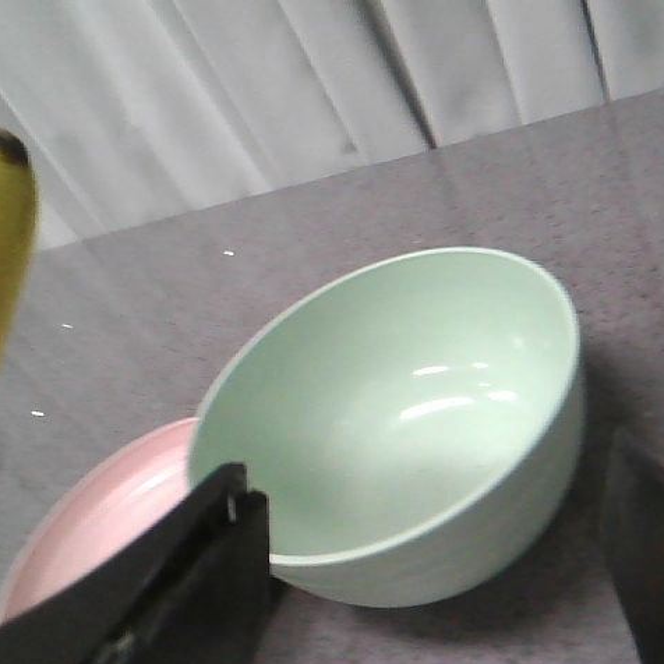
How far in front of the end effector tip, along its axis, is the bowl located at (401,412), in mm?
268 mm
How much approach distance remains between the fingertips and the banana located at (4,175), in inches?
5.2 in
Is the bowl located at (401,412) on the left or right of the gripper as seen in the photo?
Left
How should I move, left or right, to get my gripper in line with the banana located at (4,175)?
Left
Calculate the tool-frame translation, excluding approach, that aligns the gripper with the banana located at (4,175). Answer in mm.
Left: 140 mm, then up: 35 mm
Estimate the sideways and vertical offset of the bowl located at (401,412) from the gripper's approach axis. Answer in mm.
Left: 15 mm, then down: 126 mm
